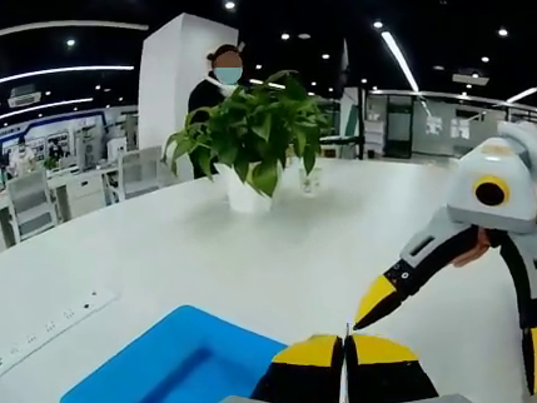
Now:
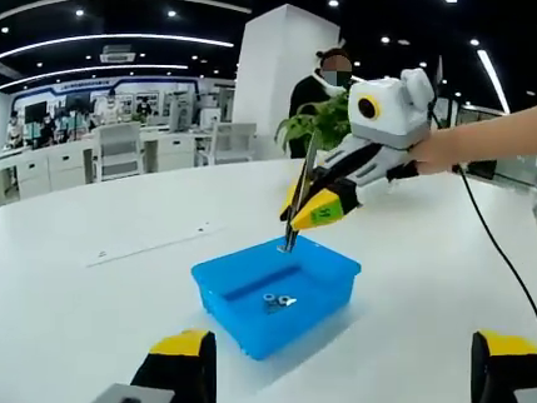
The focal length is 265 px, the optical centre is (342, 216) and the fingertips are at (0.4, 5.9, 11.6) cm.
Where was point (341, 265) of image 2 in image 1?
[258, 348]
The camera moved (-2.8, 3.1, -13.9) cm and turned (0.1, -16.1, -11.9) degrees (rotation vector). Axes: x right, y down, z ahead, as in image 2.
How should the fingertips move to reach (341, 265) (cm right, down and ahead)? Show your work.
In image 1: (258, 348)
Lens distortion: too large to triangulate
Depth ≈ 33.3 cm
Right of the camera = (x − centre x) × depth ÷ focal length = (341 − 342) × 33.3 ÷ 265 = -0.1 cm
Down from the camera = (y − centre y) × depth ÷ focal length = (265 − 216) × 33.3 ÷ 265 = 6.2 cm
From the fingertips = (right, down, depth) − fingertips = (-0.1, 6.2, 33.3) − (0.4, 5.9, 11.6) = (-0.5, 0.3, 21.7) cm
Between the fingers? no
